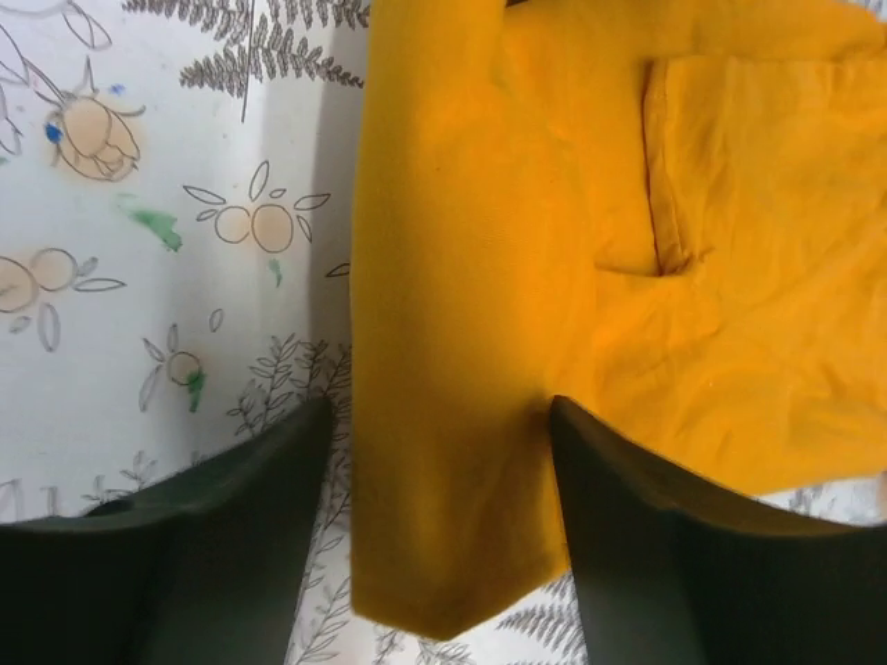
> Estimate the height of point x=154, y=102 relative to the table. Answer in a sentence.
Relative to the table, the height of point x=154, y=102 is 0.0 centimeters.
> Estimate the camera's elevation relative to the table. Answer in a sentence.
The lens's height over the table is 15.3 centimeters.
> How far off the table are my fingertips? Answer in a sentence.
To bring its tips level with the table, the hand must descend 1.9 centimeters.
